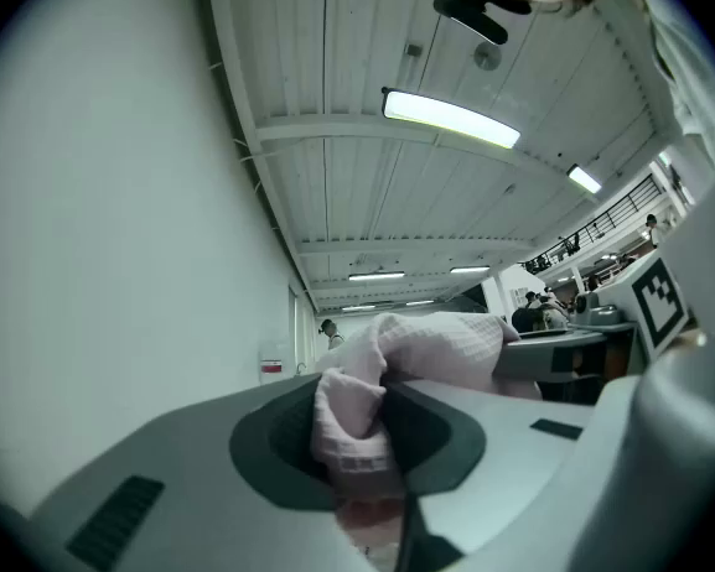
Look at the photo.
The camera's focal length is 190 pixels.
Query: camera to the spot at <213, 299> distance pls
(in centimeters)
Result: 95 centimeters.
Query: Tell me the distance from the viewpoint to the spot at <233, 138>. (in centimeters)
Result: 107 centimeters.
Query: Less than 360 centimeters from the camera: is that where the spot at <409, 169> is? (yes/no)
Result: Yes.
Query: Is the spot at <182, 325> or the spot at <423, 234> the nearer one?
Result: The spot at <182, 325>.
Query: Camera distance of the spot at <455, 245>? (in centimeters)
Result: 357 centimeters.
